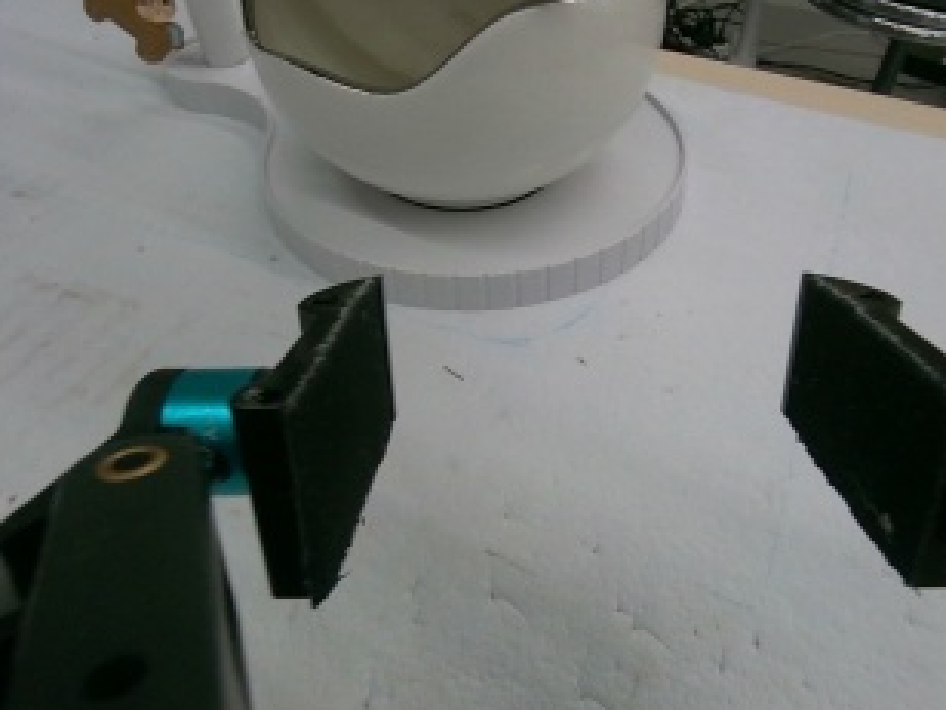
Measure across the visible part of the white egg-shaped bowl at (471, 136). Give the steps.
Physical size ≈ 11.5 cm
Opposite edges: (271, 99), (640, 99)
Size in the image = 640 - 271 = 369 px
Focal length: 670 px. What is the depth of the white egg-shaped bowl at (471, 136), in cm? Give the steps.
Distance from the camera = focal length · physical size / size in the image = 670 · 11.5 / 369 = 20.9 cm
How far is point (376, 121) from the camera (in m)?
0.19
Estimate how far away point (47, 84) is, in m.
0.32
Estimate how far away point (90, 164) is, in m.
0.28
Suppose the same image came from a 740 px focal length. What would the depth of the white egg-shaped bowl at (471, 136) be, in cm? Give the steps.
Distance from the camera = focal length · physical size / size in the image = 740 · 11.5 / 369 = 23.1 cm
